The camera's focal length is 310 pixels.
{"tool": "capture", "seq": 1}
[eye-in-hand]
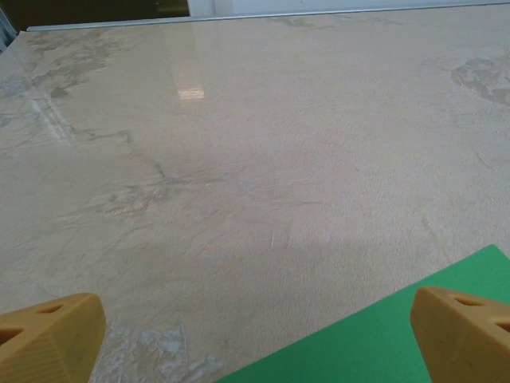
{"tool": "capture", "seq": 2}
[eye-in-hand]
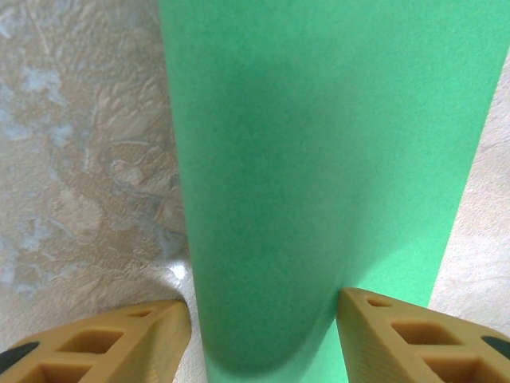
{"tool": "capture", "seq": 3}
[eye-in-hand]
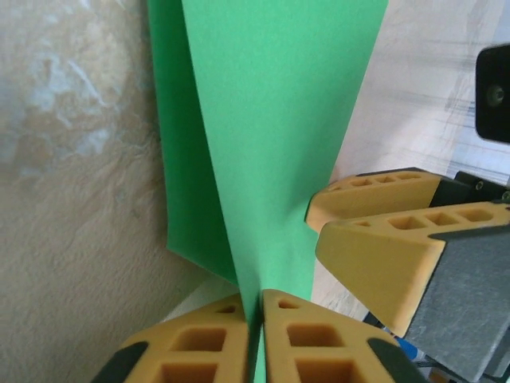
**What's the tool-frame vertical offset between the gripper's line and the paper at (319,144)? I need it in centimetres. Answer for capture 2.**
4.9 cm up.

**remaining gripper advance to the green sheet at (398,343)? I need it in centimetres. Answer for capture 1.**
Approx. 2.9 cm.

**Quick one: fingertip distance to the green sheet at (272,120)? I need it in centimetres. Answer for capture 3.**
Approx. 5.6 cm.

